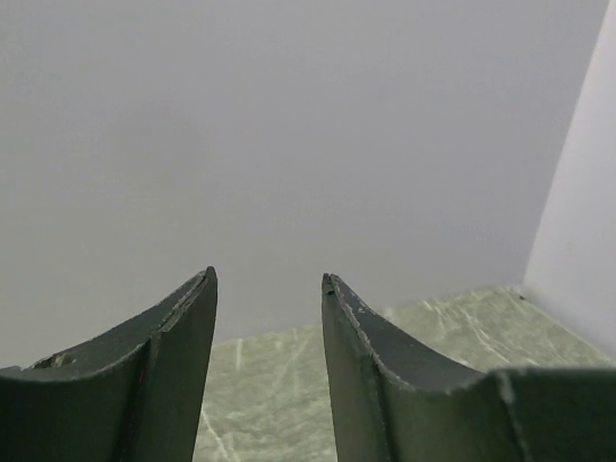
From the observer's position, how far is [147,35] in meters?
0.427

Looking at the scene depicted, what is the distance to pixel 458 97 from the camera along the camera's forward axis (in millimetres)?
600

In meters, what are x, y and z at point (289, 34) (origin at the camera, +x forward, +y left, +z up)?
(0.480, 0.021, 0.214)

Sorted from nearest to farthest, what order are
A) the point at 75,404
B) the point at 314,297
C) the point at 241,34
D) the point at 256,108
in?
the point at 75,404
the point at 241,34
the point at 256,108
the point at 314,297

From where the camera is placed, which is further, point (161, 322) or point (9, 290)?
point (9, 290)

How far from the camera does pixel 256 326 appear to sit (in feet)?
2.048

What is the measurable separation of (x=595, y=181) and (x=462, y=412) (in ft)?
2.511

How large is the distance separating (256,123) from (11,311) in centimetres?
35.2

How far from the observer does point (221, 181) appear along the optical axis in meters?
0.521

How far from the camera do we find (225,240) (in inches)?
21.88

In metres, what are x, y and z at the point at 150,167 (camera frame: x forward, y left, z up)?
(0.482, 0.175, 0.071)

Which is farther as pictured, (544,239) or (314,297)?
(544,239)

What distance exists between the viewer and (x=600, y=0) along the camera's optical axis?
622 millimetres

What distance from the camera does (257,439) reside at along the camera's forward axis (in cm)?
46.9

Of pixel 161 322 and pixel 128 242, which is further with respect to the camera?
pixel 128 242

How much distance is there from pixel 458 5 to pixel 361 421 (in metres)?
0.584

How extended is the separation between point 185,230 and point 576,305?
626 mm

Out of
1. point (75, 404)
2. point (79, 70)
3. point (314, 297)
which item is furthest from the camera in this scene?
point (314, 297)

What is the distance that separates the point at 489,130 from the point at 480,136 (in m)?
0.016

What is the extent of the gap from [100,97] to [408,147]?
0.384 metres

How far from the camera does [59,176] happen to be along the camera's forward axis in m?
0.450

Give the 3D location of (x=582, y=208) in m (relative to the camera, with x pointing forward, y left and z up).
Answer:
(0.700, -0.423, 0.034)

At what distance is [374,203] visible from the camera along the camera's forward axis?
2.035 ft
